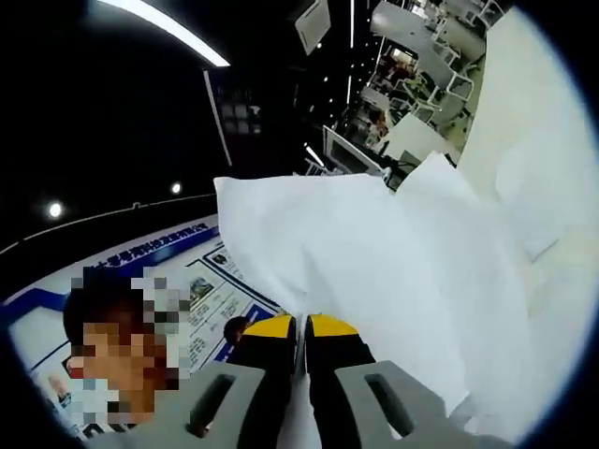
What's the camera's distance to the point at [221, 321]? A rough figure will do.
54 in
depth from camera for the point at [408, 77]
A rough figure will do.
98 in
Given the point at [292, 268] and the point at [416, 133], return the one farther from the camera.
the point at [416, 133]
